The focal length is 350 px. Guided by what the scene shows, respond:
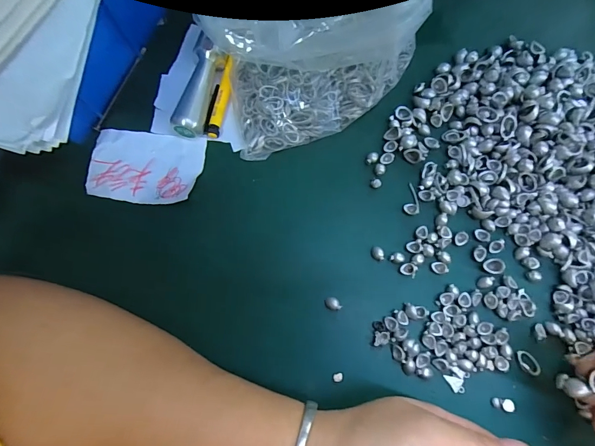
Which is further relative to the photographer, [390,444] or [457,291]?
[457,291]

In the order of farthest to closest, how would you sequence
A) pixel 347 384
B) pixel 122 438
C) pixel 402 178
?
pixel 402 178 → pixel 347 384 → pixel 122 438

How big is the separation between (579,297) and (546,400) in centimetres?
6.8

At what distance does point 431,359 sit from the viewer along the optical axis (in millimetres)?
222

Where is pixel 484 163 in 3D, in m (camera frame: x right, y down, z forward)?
(0.132, -0.042, 0.252)

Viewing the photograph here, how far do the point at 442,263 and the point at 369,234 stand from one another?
0.167ft

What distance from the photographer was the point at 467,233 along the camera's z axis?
0.800ft

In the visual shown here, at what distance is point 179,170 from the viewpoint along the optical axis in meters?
0.244

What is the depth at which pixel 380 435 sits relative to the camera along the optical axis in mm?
163

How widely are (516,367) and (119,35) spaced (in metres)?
0.336

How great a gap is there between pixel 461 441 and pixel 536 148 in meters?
0.195

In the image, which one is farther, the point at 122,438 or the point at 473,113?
the point at 473,113

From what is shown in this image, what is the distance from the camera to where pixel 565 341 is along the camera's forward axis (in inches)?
8.87

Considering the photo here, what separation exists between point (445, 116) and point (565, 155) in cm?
8.3

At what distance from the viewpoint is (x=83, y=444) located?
0.510 ft

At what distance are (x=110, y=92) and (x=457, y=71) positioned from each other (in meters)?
0.252

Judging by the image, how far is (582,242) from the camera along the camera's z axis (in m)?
0.234

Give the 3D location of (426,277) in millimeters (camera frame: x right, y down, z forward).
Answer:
(85, 36, 236)

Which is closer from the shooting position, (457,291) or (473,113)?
(457,291)

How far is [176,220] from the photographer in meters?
0.238

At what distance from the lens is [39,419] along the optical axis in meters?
0.153

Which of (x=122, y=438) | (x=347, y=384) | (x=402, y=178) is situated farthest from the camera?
(x=402, y=178)

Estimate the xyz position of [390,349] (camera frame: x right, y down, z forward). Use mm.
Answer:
(58, 80, 225)
